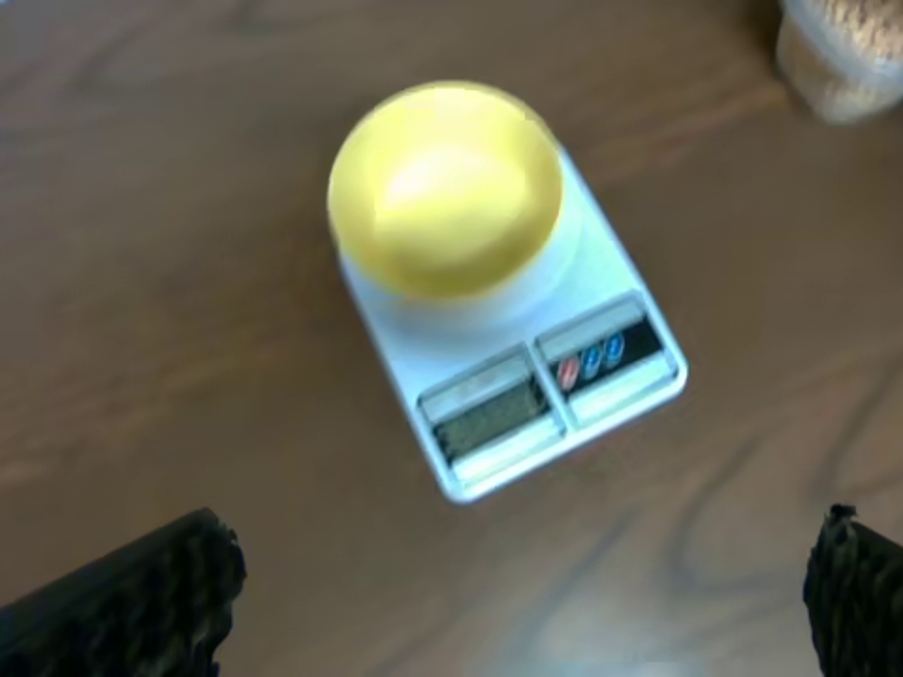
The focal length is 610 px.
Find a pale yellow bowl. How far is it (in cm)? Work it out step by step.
Location: (446, 168)
Edges: (369, 113), (522, 266)
Apparent size = √((522 - 369)² + (266 - 113)²) = 216 px
Real size ≈ 11.1 cm
Distance from the camera = focal length · real size / apparent size = 610 · 11.1 / 216 = 31.3 cm
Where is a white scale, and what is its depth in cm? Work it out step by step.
Location: (527, 367)
Edges: (395, 385), (632, 267)
Apparent size = √((632 - 395)² + (385 - 267)²) = 265 px
Real size ≈ 15.2 cm
Distance from the camera = focal length · real size / apparent size = 610 · 15.2 / 265 = 35.0 cm
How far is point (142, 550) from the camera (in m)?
0.075
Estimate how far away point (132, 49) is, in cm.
42.8
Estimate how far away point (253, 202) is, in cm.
39.4
